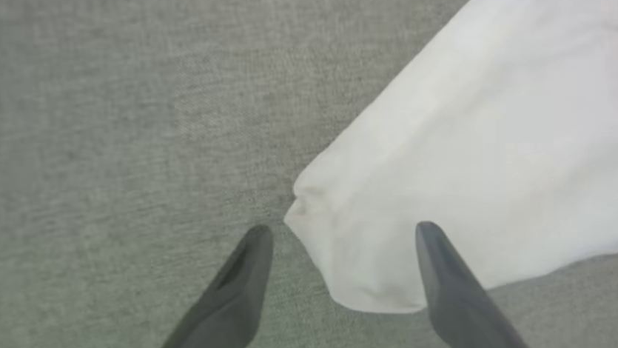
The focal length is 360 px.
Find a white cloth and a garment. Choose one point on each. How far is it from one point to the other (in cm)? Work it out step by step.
White cloth: at (497, 148), depth ≈ 12.6 cm
Garment: at (582, 129), depth ≈ 13.0 cm
Gap in the image plane ≈ 3.4 cm
Depth gap = 13.0 - 12.6 = 0.4 cm
Straight-line distance = √(gap in the image plane² + depth gap²) = √(3.4² + 0.4²) = 3.4 cm
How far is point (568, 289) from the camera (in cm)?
14.0
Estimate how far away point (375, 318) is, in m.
0.129
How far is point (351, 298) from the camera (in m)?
0.124
